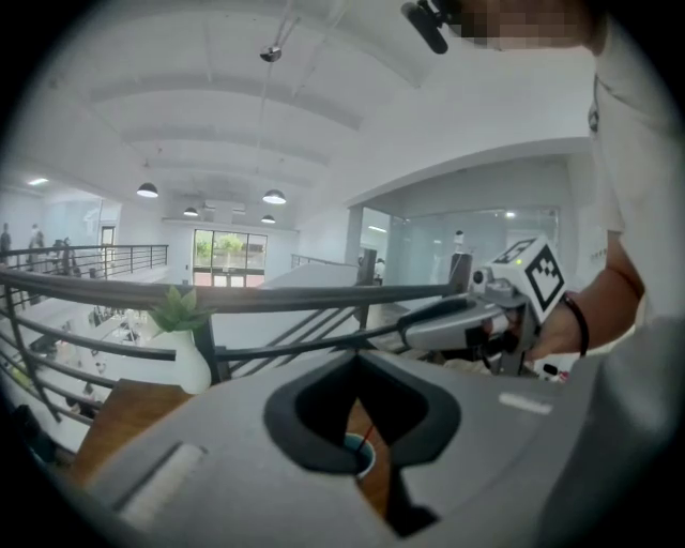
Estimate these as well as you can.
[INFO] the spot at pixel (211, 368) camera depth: 0.41 m
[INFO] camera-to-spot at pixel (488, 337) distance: 0.12 m
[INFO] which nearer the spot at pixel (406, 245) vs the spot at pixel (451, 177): the spot at pixel (451, 177)
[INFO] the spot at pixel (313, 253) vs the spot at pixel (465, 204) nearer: the spot at pixel (465, 204)
